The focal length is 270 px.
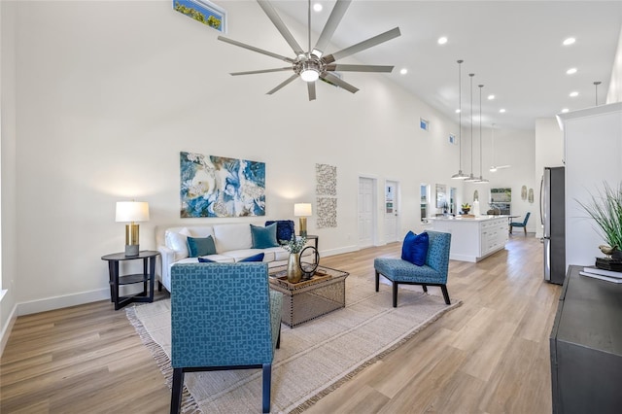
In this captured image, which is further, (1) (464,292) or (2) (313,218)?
(2) (313,218)

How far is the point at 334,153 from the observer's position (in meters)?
6.72

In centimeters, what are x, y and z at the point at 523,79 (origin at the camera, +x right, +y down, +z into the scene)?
(585, -352, 749)

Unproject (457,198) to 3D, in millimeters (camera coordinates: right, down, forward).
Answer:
(6737, -380, 12523)

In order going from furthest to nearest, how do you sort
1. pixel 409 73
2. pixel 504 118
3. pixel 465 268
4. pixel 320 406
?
1. pixel 504 118
2. pixel 409 73
3. pixel 465 268
4. pixel 320 406

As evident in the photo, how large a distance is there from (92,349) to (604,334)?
3.43 meters

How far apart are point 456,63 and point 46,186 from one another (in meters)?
8.53

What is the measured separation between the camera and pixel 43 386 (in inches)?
73.5

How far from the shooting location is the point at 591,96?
27.1ft

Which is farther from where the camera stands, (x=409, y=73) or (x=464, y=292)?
(x=409, y=73)

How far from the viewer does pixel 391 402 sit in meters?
1.70

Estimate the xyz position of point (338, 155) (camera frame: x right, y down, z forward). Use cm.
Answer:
(69, -128, 682)

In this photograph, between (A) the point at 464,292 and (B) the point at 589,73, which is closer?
(A) the point at 464,292

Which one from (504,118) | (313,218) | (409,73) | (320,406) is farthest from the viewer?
(504,118)

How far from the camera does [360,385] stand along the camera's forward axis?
187cm

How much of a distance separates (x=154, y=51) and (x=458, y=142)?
1258 cm

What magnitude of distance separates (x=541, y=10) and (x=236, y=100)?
571cm

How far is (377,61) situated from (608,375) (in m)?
7.83

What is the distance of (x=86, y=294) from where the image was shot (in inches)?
135

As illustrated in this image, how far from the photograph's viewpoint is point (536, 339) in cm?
247

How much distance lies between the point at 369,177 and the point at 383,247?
6.67ft

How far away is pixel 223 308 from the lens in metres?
1.53

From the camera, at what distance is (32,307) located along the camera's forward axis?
3.10 m
